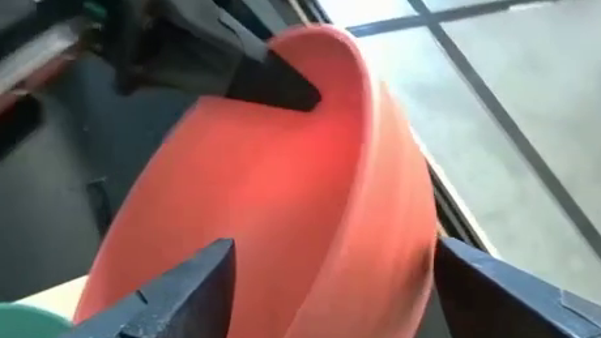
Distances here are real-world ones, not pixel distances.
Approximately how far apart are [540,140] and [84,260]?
1.866 m

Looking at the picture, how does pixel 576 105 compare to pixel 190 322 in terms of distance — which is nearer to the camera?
pixel 190 322

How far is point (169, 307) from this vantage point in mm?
68

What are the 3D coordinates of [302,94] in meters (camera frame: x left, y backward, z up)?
(-0.001, -0.176, 0.030)

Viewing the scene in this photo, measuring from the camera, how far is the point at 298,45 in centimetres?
16.6

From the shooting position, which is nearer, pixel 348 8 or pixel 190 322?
pixel 190 322

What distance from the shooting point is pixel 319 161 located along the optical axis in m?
0.174

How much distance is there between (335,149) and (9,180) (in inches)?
15.39

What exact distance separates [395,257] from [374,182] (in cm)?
1.9

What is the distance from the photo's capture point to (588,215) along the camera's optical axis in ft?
5.304

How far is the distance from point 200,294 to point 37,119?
11.3cm

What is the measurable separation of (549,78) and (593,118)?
0.266 meters

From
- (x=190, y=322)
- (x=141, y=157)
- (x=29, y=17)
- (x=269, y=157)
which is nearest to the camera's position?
(x=190, y=322)

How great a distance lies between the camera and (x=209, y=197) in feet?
0.657

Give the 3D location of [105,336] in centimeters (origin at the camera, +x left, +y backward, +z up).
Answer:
(2.8, -6.0, -2.4)

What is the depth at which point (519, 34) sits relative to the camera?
2.152 m

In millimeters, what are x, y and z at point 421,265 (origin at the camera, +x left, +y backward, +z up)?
(-30, -105, -24)

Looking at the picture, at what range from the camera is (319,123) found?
6.99 inches

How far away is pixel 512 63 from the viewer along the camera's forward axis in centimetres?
202.7

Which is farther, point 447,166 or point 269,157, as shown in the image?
point 447,166

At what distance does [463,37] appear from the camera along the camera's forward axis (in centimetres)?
207.1

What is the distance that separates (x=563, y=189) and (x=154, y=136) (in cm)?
170.3

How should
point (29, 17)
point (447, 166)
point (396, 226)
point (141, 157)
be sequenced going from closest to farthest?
point (396, 226) → point (29, 17) → point (141, 157) → point (447, 166)
